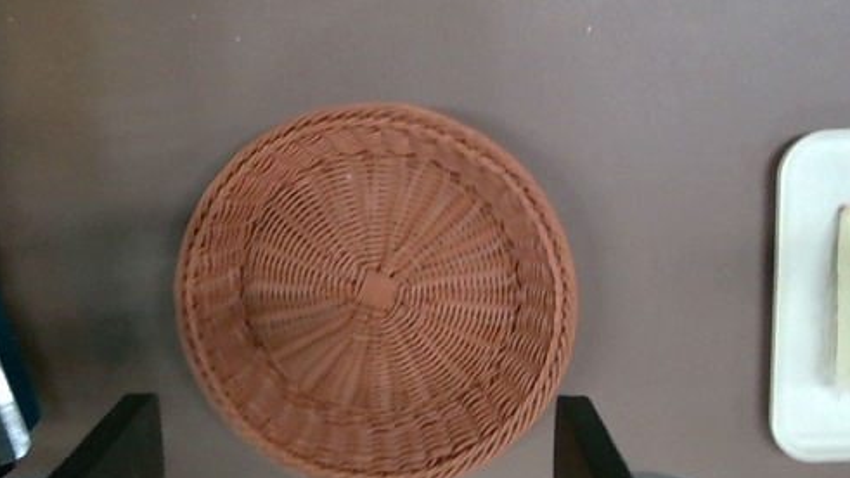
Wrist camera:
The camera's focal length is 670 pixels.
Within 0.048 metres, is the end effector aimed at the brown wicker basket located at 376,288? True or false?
false
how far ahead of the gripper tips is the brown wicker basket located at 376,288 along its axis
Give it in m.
0.352
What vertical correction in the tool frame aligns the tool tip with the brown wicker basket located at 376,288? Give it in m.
down by 0.084
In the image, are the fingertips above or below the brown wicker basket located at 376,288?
below
